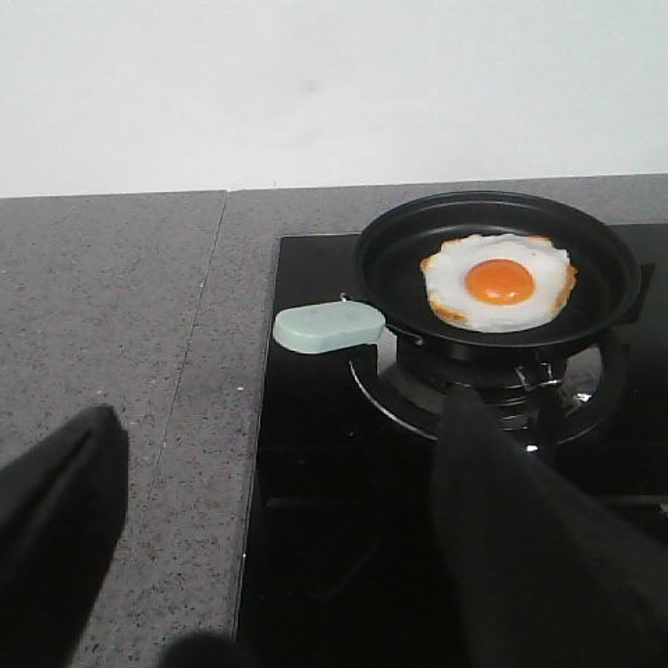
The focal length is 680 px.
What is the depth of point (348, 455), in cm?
40.9
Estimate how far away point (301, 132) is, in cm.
66.5
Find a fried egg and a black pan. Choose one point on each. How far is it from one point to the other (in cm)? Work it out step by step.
Fried egg: at (500, 283), depth ≈ 40.8 cm
Black pan: at (601, 256), depth ≈ 42.1 cm
Difference in the image plane ≈ 6.7 cm
Depth difference = 42.1 - 40.8 = 1.3 cm
Straight-line distance = √(difference in the image plane² + depth difference²) = √(6.7² + 1.3²) = 6.8 cm
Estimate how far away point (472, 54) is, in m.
0.61
